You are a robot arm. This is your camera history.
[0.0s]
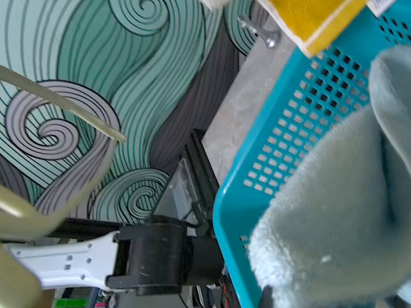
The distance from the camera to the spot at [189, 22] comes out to 57.5 cm.
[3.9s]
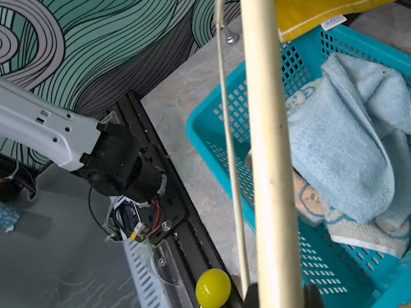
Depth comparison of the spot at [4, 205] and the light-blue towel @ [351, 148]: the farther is the spot at [4, 205].
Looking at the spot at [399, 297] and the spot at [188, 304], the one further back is the spot at [188, 304].
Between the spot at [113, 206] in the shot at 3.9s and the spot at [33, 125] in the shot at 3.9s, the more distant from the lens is the spot at [113, 206] in the shot at 3.9s.
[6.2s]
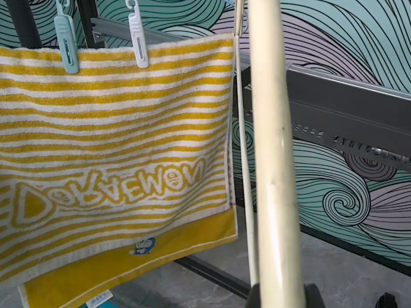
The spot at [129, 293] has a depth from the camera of 66.4 cm.
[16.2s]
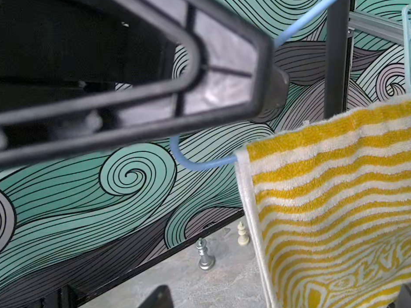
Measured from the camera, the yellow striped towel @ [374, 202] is 19.3 cm away.
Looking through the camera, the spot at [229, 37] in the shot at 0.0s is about 60.6 cm away.
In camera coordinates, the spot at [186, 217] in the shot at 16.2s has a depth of 76.1 cm.
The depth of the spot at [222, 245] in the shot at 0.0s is 29.9 cm.
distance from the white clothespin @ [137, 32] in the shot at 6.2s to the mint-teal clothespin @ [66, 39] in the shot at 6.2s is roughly 7.3 cm
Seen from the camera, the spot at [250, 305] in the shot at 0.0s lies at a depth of 24.3 cm.
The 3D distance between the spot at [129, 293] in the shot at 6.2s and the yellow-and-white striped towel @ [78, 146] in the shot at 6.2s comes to 35.7 cm.
